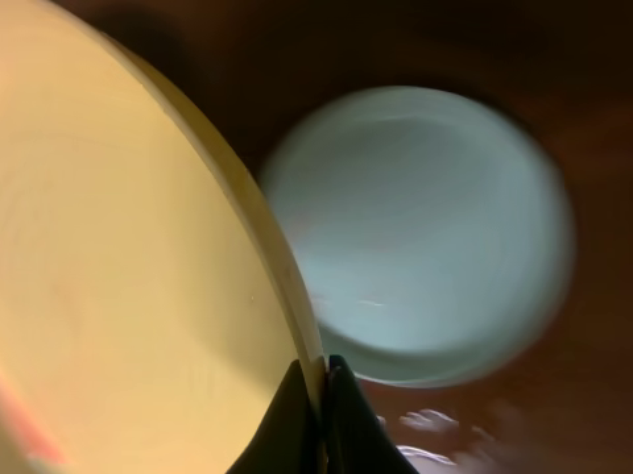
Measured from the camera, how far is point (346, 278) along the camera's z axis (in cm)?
28.8

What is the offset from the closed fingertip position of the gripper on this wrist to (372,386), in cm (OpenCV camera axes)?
(4.0, 6.8, 19.8)

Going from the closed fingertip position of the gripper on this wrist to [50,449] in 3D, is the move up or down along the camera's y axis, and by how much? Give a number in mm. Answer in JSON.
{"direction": "down", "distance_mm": 38}

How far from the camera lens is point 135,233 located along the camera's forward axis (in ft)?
0.366

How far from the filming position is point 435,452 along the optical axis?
0.282 m

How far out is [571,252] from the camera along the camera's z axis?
259 millimetres

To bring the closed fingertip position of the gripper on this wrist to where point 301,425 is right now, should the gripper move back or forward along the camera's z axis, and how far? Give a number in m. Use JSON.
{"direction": "back", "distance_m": 0.029}

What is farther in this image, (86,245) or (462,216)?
(462,216)

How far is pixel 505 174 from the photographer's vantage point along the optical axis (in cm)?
25.7

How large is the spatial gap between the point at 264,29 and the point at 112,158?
24.3 centimetres

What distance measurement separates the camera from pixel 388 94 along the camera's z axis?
0.937 feet

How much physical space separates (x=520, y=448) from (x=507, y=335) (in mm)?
73

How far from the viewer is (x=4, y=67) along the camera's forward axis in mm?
106

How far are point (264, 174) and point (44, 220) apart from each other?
194 mm

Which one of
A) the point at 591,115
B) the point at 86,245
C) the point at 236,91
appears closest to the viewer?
the point at 86,245

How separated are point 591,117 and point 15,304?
0.990 ft

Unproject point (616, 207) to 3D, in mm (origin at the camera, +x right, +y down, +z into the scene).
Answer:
(175, -17, 252)

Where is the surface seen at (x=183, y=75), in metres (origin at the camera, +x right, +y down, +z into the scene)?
(-0.103, -0.125, 0.328)

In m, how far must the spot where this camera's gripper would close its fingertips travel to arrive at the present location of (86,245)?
0.075

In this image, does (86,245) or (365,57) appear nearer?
(86,245)

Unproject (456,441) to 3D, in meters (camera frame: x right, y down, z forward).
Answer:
(0.091, 0.133, 0.278)

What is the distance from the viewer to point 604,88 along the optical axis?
0.827 ft

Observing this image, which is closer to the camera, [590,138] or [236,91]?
[590,138]

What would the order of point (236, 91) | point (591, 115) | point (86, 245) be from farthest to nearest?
point (236, 91) → point (591, 115) → point (86, 245)

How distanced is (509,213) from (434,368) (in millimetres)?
108

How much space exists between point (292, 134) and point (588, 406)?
25.4cm

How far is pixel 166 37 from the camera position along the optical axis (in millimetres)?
331
